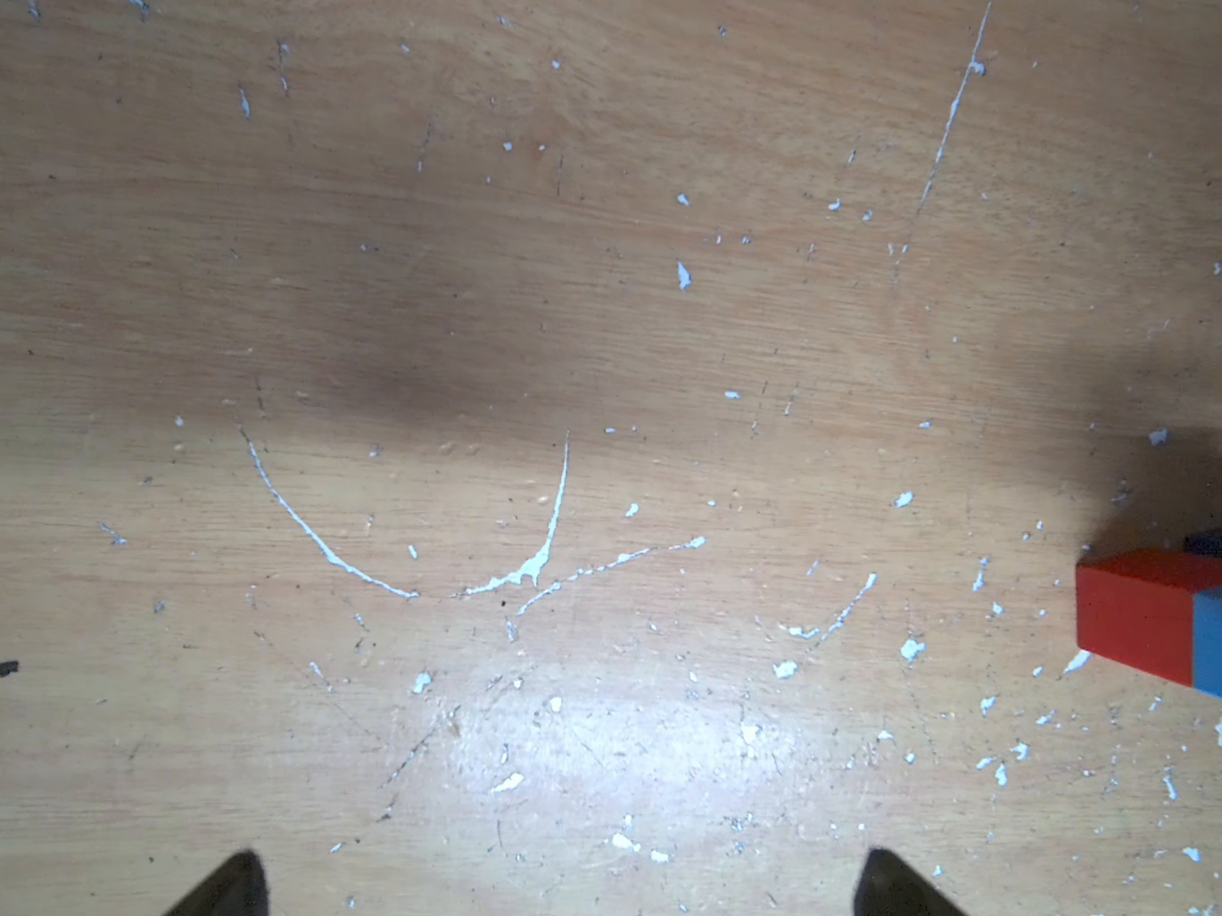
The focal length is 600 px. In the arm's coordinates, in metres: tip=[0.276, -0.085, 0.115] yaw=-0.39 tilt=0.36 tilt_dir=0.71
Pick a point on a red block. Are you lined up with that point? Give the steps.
Red block: pixel (1137, 590)
Going straight down, the gripper lands at: (483, 643)
Offset right in the picture ≈ 0.232 m
Offset up in the picture ≈ 0.013 m
Picture right, in the arm's axes = (cos(yaw), sin(yaw)) = (cos(-0.39), sin(-0.39)) = (0.925, -0.380)
Picture up, in the arm's axes = (-sin(yaw), cos(yaw)) = (0.380, 0.925)
Move = offset right × picture right + offset up × picture up = 0.232 × (0.925, -0.380) + 0.013 × (0.380, 0.925) = (0.220, -0.076) m
Goal = tip + move = (0.276, -0.085) + (0.220, -0.076) = (0.496, -0.161) m
Length of the move = √(0.220² + (-0.076)²) = 0.233 m
Lined up (within 0.02 m)? 0.233 ≥ 0.02, so no
